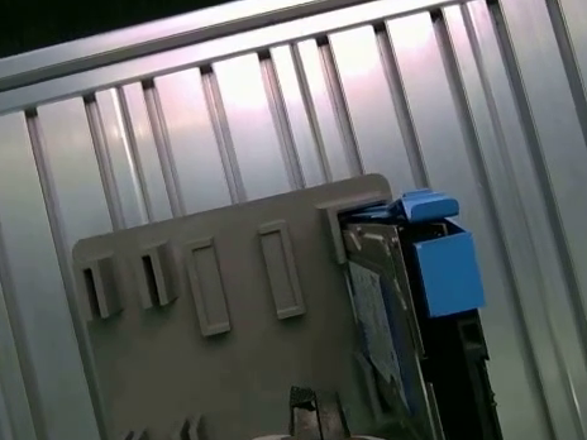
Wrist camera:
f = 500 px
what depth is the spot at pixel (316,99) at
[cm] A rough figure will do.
Somewhere near 33cm.
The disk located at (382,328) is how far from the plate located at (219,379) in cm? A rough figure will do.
The distance is about 13cm.
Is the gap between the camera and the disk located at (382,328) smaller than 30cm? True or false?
True.
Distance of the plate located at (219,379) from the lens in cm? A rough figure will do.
The camera is 32cm from the plate located at (219,379).
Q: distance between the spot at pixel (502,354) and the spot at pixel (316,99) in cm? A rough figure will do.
Around 21cm.
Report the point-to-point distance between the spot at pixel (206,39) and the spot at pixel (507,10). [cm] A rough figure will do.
Approximately 20cm.
